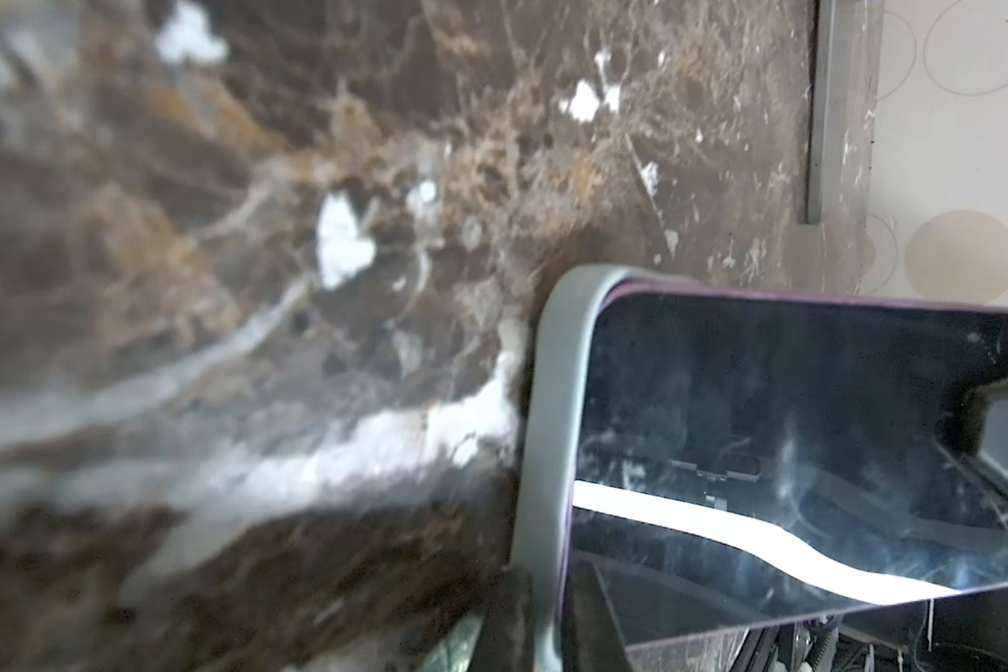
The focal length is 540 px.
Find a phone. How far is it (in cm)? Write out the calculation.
Location: (777, 493)
Edge pixels: (801, 618), (829, 299)
Size in the image = √((829 − 801)² + (618 − 299)²) = 320 px
True size ≈ 6.9 cm
Distance from the camera = focal length × true size / size in the image = 540 × 6.9 / 320 = 11.6 cm
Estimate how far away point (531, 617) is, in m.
0.086
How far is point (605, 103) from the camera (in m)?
0.118
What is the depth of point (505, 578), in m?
0.087
